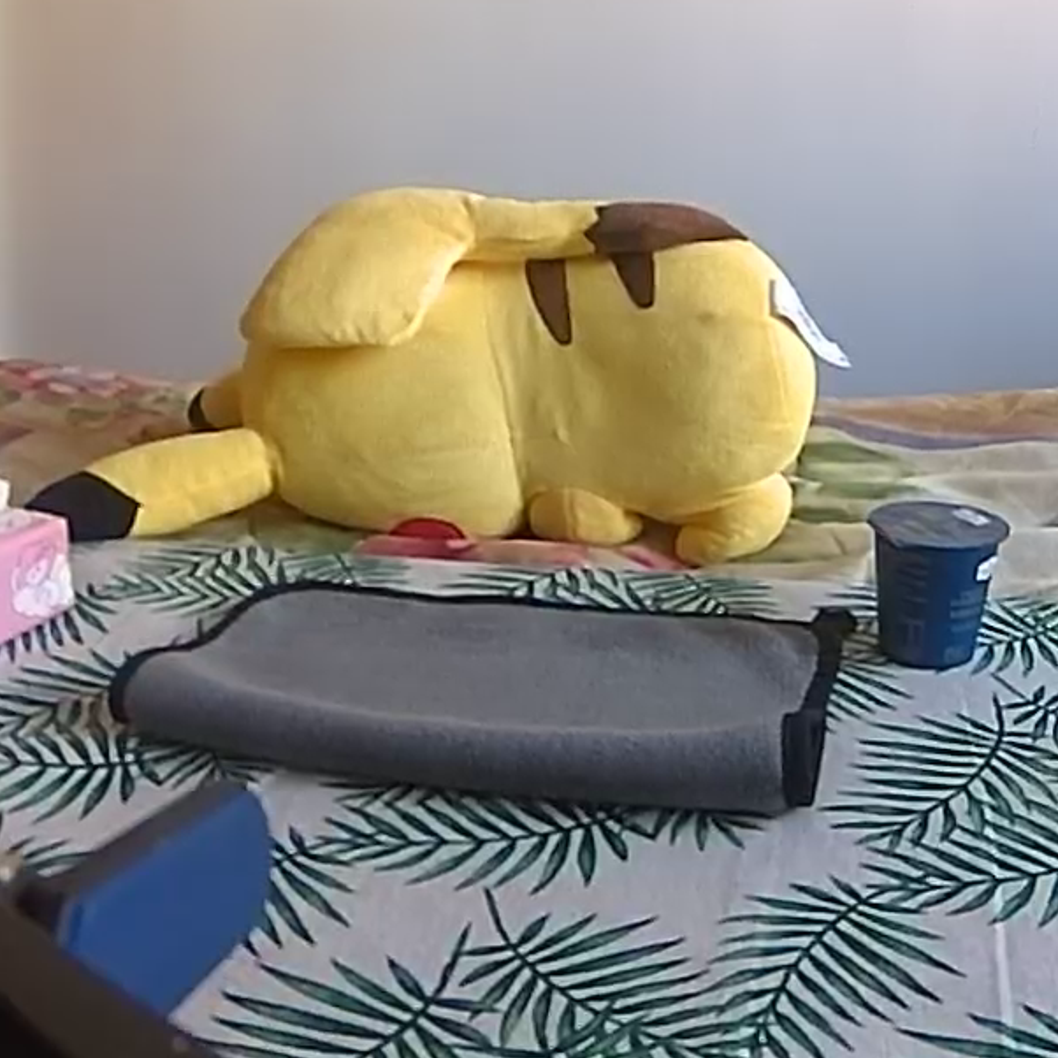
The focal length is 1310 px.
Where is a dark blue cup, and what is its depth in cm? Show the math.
Pixel: (937, 554)
Edges: (940, 501), (940, 670)
Size in pixels = 670 - 501 = 169 px
Actual size ≈ 8.0 cm
Depth = focal length · actual size / size in pixels = 1310 · 8.0 / 169 = 62.0 cm
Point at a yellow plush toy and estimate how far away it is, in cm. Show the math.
Pixel: (575, 371)
Edges: (434, 519), (447, 192)
Size in pixels = √((447 - 434)² + (519 - 192)²) = 327 px
Actual size ≈ 21.1 cm
Depth = focal length · actual size / size in pixels = 1310 · 21.1 / 327 = 84.5 cm
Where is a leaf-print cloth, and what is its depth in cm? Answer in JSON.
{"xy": [918, 951], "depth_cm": 39.3}
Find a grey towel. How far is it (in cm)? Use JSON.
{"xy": [487, 696], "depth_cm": 53.1}
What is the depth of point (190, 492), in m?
0.76
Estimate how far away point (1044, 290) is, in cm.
174.2
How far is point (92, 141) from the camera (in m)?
1.84
